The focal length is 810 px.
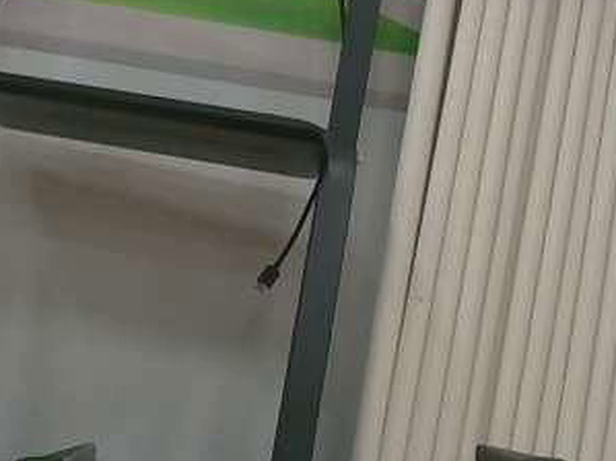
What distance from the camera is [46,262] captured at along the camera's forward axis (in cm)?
116.5

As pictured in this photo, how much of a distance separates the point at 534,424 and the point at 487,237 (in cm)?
25.1

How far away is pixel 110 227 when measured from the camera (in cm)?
117.4

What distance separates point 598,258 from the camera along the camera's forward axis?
107.4 centimetres

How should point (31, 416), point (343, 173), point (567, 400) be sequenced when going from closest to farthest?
point (343, 173), point (567, 400), point (31, 416)

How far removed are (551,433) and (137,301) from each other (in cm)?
59.9

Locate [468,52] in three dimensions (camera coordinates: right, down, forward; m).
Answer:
(0.207, -0.231, 1.081)

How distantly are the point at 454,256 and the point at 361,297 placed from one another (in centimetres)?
18.2

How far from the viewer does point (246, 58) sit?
1200 millimetres

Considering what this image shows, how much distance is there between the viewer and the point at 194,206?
118.4cm

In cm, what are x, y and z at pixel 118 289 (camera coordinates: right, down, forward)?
(-28.0, 8.7, 117.0)

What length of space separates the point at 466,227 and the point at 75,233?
557 mm

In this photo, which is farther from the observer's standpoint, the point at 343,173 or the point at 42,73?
the point at 42,73

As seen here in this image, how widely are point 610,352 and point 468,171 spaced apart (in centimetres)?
29.9

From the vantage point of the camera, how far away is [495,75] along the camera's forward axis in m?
1.08

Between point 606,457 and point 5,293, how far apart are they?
2.838 feet

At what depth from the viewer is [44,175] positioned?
117.1 cm

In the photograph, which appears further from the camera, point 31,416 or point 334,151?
point 31,416

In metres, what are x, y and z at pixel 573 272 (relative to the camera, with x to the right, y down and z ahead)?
(0.342, 0.056, 1.071)

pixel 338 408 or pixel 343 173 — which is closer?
pixel 343 173

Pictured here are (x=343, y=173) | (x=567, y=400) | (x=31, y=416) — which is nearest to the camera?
(x=343, y=173)

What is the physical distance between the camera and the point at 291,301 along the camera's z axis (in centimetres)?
118.3

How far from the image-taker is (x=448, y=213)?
106.5 cm
